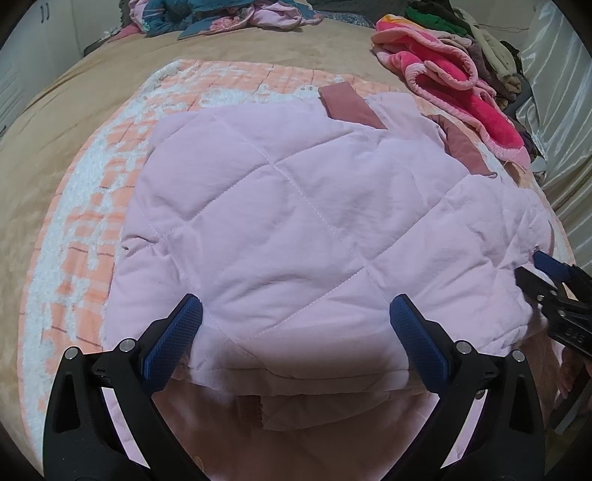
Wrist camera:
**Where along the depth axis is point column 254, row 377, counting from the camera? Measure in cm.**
8.9 centimetres.

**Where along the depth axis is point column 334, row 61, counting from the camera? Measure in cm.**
41.7 centimetres.

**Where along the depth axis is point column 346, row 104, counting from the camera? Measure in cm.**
21.0 centimetres.

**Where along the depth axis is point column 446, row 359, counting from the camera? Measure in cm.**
5.8 centimetres.

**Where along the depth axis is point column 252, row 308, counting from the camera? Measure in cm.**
9.9 centimetres.

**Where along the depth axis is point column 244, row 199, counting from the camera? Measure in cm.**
11.4 centimetres.

